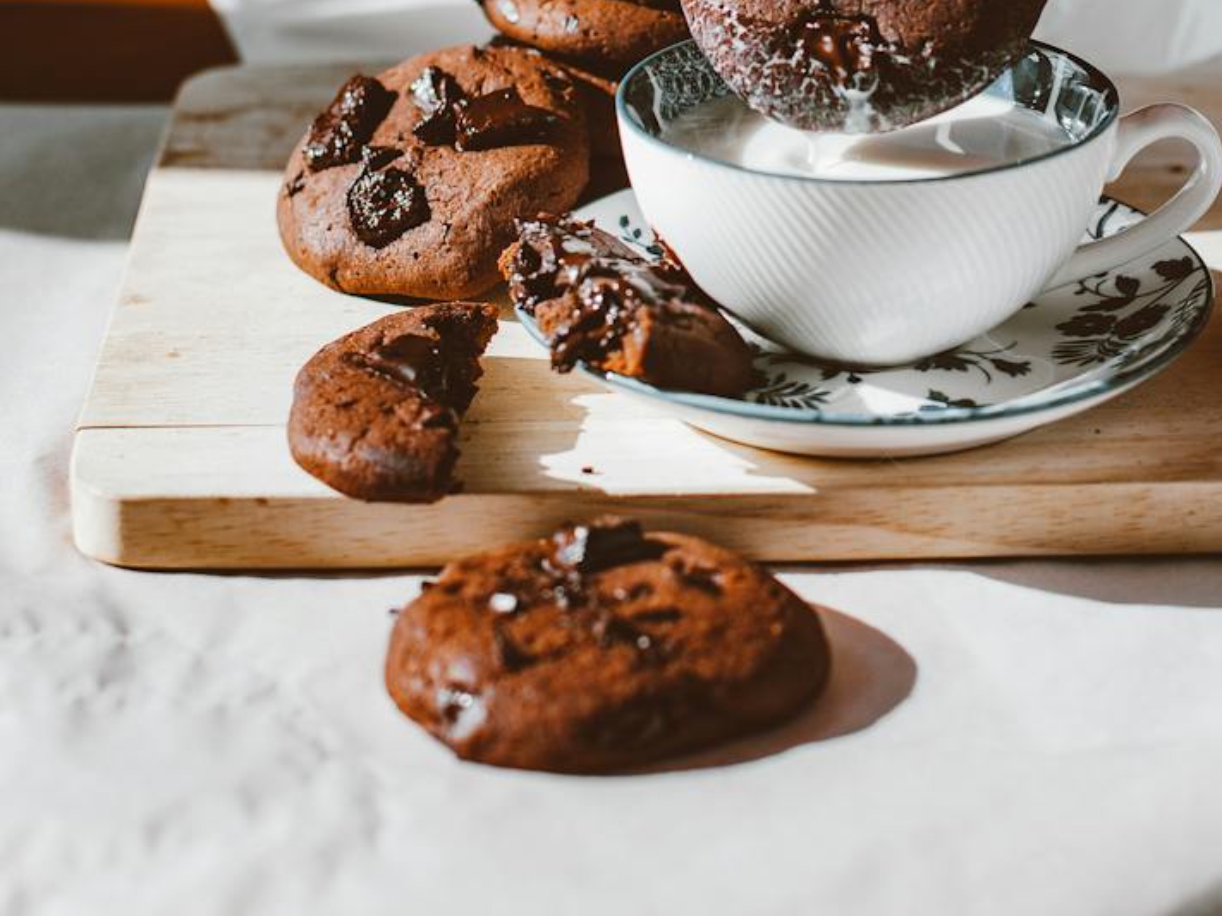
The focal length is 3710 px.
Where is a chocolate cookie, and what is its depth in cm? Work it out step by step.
Position in the image: (604, 648)
Edge pixels: (387, 664), (825, 643)
Span in the image = √((825 - 387)² + (664 - 643)²) = 439 px
Physical span ≈ 8.1 cm
Depth = focal length · physical span / span in the image = 3710 · 8.1 / 439 = 68.5 cm
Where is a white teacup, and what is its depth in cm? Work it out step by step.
Position in the image: (889, 225)
Edge pixels: (643, 210), (1214, 195)
Span in the image = √((1214 - 643)² + (210 - 195)²) = 571 px
Physical span ≈ 11.6 cm
Depth = focal length · physical span / span in the image = 3710 · 11.6 / 571 = 75.4 cm
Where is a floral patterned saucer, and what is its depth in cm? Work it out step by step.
Position in the image: (956, 380)
Edge pixels: (617, 390), (1198, 334)
Span in the image = √((1198 - 617)² + (390 - 334)²) = 584 px
Physical span ≈ 11.9 cm
Depth = focal length · physical span / span in the image = 3710 · 11.9 / 584 = 75.6 cm
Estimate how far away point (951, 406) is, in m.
0.743
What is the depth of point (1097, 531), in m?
0.748
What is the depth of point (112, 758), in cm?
67.6
